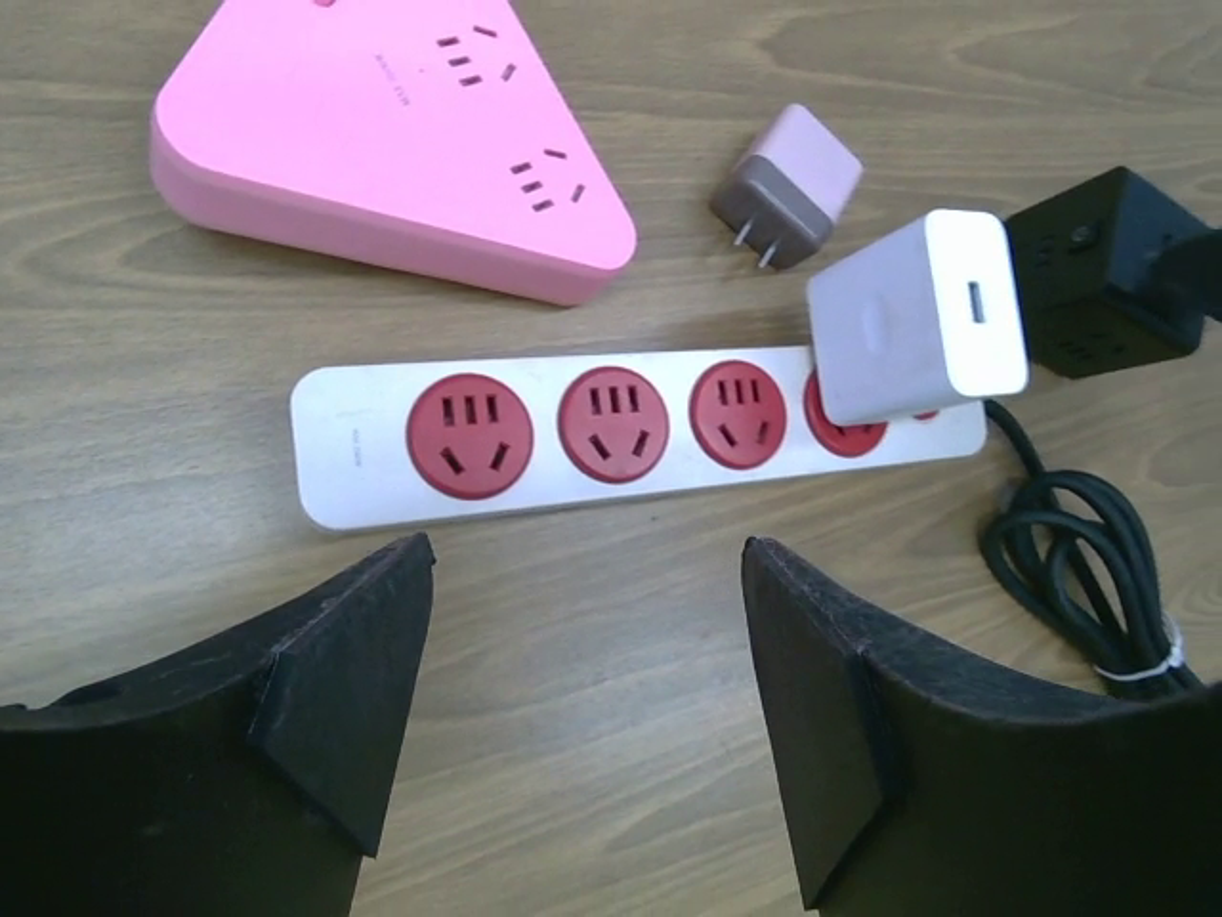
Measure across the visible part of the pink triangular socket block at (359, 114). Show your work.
True size ≈ 11.9 cm
Opposite edges: (171, 74), (604, 168)
Size in pixels = sqrt((604 - 171)^2 + (168 - 74)^2) = 443 px
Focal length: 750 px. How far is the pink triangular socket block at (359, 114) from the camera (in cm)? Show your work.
Depth = focal length * true size / size in pixels = 750 * 11.9 / 443 = 20.1 cm
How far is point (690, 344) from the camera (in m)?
0.28
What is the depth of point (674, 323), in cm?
27.7
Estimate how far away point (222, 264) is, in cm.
22.3
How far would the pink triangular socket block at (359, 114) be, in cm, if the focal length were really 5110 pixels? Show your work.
Depth = focal length * true size / size in pixels = 5110 * 11.9 / 443 = 137.3 cm
